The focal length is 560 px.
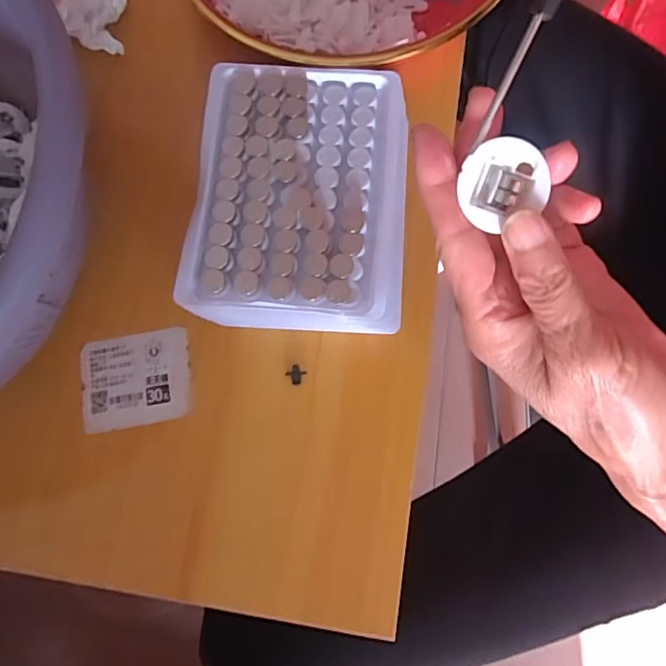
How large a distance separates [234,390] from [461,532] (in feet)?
0.681

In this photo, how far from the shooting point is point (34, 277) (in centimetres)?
21.3

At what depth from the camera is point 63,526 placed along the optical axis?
30.1 centimetres

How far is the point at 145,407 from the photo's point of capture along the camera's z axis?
309 mm

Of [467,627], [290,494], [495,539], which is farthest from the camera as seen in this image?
[495,539]

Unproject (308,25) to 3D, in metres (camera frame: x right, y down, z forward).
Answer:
(-0.014, -0.180, 0.315)

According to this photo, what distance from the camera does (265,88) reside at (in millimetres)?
277

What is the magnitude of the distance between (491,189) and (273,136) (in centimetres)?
12.4

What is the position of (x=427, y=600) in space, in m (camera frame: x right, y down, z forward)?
(0.062, 0.173, 0.377)

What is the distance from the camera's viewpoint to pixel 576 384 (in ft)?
0.623

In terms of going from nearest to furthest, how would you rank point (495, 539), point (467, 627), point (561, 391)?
point (561, 391)
point (467, 627)
point (495, 539)

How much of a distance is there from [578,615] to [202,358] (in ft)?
0.936

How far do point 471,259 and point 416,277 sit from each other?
0.115 m

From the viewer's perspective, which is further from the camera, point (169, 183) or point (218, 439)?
point (169, 183)

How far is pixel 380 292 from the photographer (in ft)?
0.853

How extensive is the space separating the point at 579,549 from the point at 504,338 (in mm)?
262

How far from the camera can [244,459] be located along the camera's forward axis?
0.974 feet

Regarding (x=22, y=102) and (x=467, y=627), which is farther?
(x=467, y=627)

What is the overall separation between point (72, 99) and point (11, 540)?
222mm

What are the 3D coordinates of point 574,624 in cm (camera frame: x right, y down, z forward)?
(15.2, 18.2, 36.0)

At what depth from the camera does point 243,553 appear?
0.936ft

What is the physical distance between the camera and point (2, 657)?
831mm
